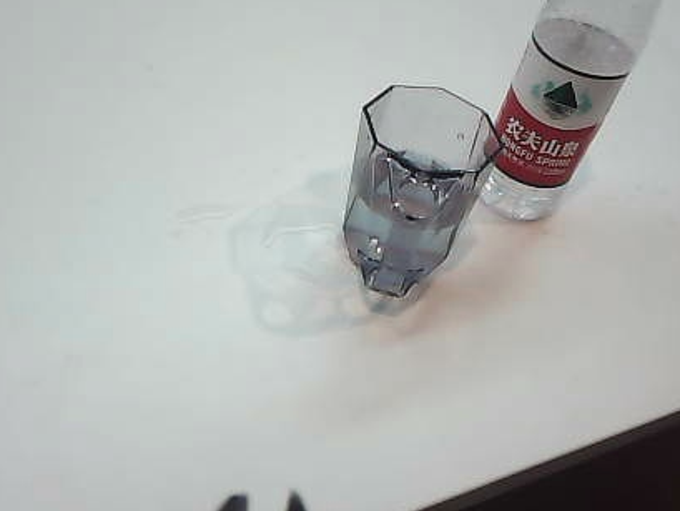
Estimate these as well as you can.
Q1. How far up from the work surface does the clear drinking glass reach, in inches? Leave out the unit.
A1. 4.2

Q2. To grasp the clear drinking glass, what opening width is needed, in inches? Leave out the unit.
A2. 2.8

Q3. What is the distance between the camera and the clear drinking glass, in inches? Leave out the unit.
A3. 18.0

